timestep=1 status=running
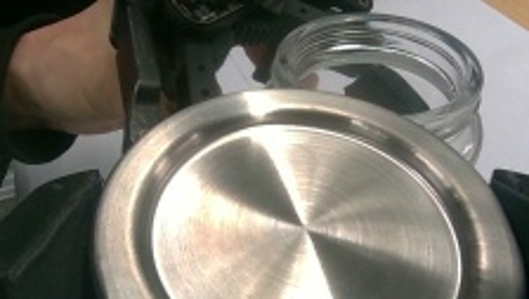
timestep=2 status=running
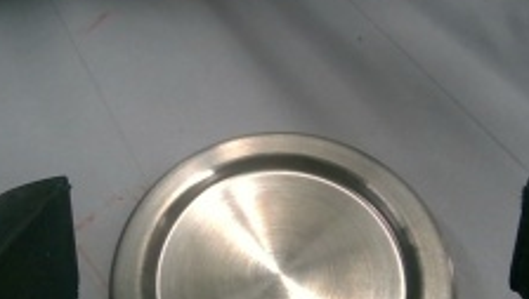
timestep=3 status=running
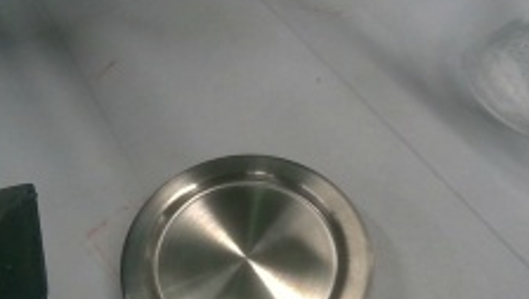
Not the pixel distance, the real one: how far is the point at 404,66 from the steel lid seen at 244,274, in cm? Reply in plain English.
The vector from the point at 404,66 to the steel lid seen at 244,274 has a length of 12.2 centimeters.
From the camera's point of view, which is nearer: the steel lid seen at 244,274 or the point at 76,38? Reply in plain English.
In this photo, of the steel lid seen at 244,274 and the point at 76,38, the one closer to the camera is the steel lid seen at 244,274.
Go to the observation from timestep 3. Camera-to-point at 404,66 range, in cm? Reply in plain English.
From where the picture was taken, the point at 404,66 is about 21.9 centimeters away.
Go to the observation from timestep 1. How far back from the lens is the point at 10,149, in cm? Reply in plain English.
The depth of the point at 10,149 is 25.6 centimeters.
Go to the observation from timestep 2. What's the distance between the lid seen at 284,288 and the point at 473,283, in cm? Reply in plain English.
The lid seen at 284,288 and the point at 473,283 are 5.0 centimeters apart.
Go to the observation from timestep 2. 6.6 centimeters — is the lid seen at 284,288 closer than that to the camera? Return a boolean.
false
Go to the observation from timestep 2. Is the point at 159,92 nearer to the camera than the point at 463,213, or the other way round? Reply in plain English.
Between the point at 463,213 and the point at 159,92, the one more in the foreground is the point at 463,213.
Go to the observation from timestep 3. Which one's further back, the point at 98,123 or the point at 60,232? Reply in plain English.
Of the point at 98,123 and the point at 60,232, the one farther from the camera is the point at 98,123.
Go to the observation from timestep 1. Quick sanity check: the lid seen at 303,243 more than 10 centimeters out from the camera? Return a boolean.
false
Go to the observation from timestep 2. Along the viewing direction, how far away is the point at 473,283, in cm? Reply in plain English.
The distance from the camera to the point at 473,283 is 12.3 centimeters.
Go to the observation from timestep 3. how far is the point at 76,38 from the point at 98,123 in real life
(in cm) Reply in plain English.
In the real scene, the point at 98,123 and the point at 76,38 are separated by 5.6 centimeters, point to point.
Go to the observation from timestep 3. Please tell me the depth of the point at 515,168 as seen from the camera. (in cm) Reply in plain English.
The range from the camera to the point at 515,168 is 18.5 centimeters.
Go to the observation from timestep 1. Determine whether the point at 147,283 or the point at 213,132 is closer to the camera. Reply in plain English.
From the camera's viewpoint, the closer of the point at 147,283 and the point at 213,132 is the point at 147,283.
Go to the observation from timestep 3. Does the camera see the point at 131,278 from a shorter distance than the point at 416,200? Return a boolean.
true
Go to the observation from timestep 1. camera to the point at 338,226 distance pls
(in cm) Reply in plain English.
From the lens, the point at 338,226 is about 8.2 centimeters away.
